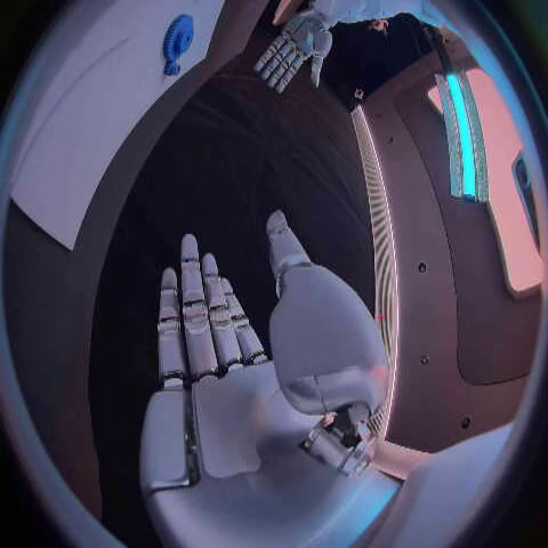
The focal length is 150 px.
Prompt: So how far away from us is the point at (x=337, y=267) in this picture?
Response: Roughly 1.086 m.

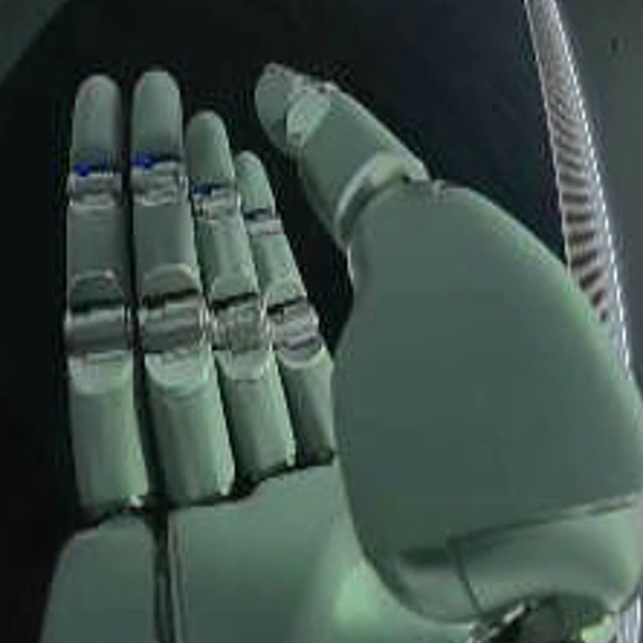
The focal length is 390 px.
Prompt: So how far away from us is the point at (x=572, y=117) in this picture?
Response: Roughly 1.719 m.

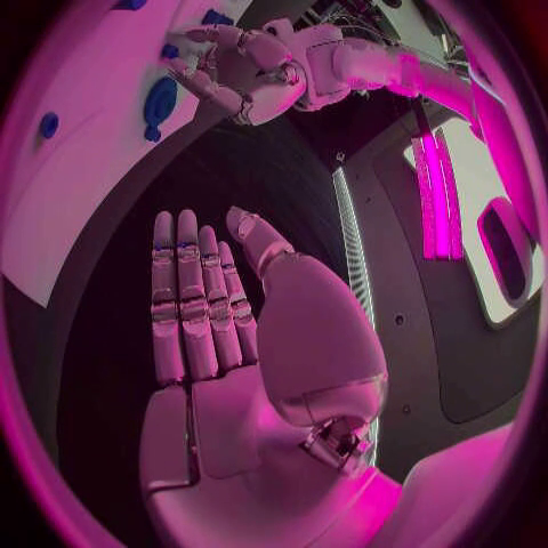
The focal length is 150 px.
Prompt: So how far away from us is the point at (x=323, y=188) in this picture?
Response: Roughly 2.046 m.

